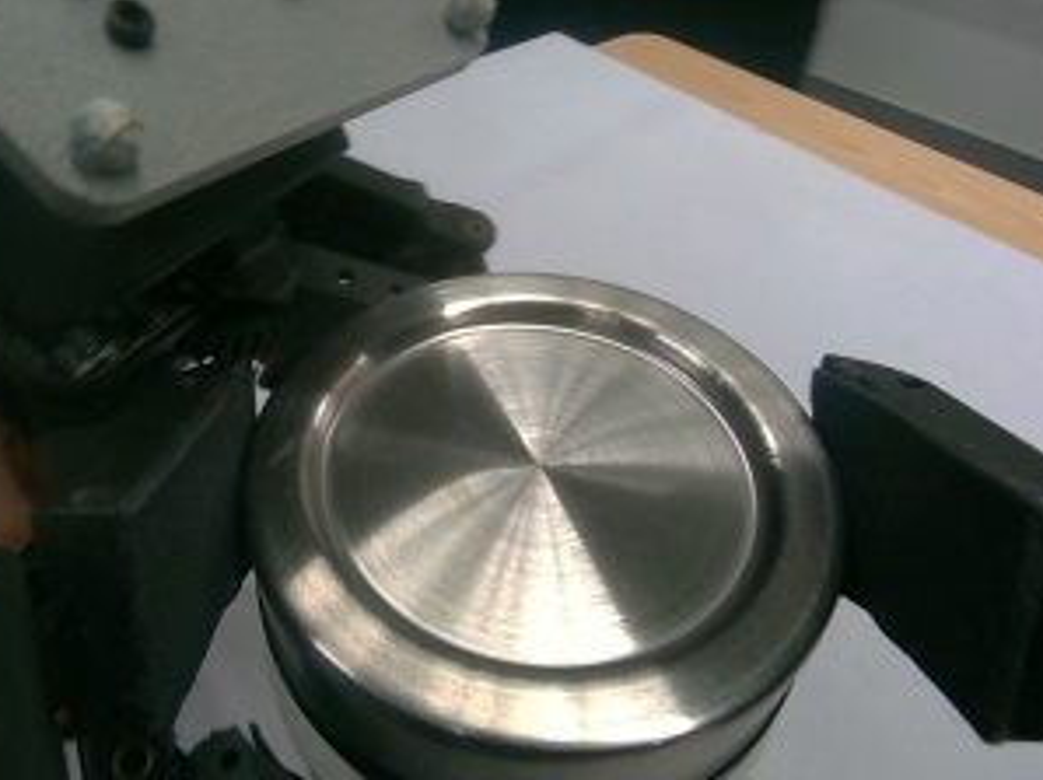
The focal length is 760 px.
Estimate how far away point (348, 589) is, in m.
0.08
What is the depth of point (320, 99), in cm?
9.1
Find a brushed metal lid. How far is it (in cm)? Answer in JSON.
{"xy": [544, 505], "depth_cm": 8.4}
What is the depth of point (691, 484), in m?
0.09
